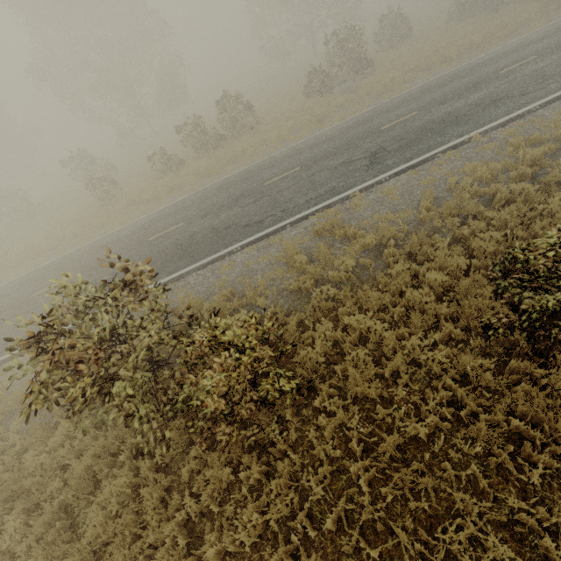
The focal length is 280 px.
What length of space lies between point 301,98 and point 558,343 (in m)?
23.7

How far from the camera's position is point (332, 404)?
526 centimetres

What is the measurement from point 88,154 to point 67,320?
85.4 feet

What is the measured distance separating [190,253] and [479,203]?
9.41 meters

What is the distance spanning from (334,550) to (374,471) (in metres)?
1.18

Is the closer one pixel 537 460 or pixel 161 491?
pixel 537 460

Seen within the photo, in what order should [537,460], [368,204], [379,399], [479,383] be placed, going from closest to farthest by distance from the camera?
[537,460] < [479,383] < [379,399] < [368,204]

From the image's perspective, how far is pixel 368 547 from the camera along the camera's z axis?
150 inches

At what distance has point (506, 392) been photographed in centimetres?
450

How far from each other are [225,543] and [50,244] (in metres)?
19.6

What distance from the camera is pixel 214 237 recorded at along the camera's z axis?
10.9 meters

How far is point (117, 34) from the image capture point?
2947cm

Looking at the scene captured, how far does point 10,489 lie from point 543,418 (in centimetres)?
1022

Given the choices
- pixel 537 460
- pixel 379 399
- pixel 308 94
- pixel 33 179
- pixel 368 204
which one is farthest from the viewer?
pixel 33 179

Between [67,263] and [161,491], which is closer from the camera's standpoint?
[161,491]

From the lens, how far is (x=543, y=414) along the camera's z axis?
3943 mm

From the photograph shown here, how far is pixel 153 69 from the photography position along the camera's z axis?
100 feet

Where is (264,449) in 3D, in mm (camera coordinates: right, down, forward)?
(-304, 3168, 5266)

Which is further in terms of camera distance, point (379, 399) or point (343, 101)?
point (343, 101)

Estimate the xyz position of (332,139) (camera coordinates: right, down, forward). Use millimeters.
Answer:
(2570, -6932, 13820)

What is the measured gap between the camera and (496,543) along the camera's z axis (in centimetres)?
325

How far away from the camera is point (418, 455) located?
4.43 m

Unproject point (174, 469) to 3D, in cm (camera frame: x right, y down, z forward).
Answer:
(-209, 375, 556)
